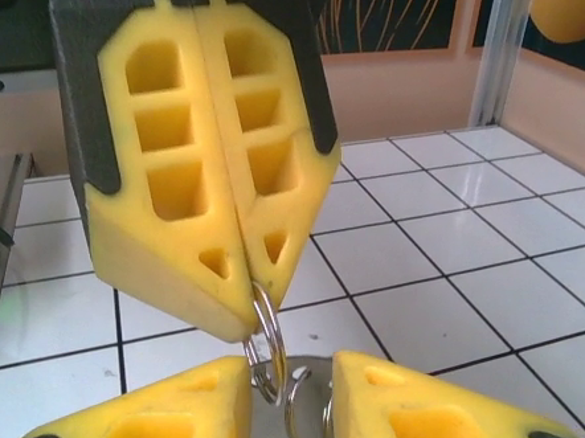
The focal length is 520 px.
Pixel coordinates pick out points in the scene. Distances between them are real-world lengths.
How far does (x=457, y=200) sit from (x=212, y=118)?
1.877 ft

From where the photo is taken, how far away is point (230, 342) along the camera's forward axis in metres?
0.107

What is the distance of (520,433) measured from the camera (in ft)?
0.214

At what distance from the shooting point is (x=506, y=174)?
2.278 feet

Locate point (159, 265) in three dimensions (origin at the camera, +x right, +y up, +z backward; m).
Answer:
(-0.024, -0.008, -0.094)

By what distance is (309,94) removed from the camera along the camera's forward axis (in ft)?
0.352

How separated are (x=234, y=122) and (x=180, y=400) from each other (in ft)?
0.167

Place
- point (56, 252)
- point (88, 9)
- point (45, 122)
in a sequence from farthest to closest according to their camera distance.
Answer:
point (45, 122) > point (56, 252) > point (88, 9)

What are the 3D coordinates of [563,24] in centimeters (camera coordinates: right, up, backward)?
(38.8, 27.9, -73.8)

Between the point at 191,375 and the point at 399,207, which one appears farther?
the point at 399,207

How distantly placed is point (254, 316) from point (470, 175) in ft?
2.099

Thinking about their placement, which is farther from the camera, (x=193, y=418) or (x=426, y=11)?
(x=426, y=11)

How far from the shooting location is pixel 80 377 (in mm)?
389

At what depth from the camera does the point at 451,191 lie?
0.647 metres

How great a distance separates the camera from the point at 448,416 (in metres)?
0.072

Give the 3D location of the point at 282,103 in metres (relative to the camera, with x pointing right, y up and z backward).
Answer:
(-0.002, 0.023, -0.105)

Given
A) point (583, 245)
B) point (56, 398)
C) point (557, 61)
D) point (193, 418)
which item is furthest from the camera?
point (557, 61)

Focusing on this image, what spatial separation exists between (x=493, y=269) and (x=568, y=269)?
0.251 feet

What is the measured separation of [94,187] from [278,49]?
4.6 cm

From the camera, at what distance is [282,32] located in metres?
0.107

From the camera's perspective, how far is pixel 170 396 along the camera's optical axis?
75mm

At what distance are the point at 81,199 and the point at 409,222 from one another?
1.707 ft

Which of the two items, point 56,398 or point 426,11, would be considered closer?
point 56,398
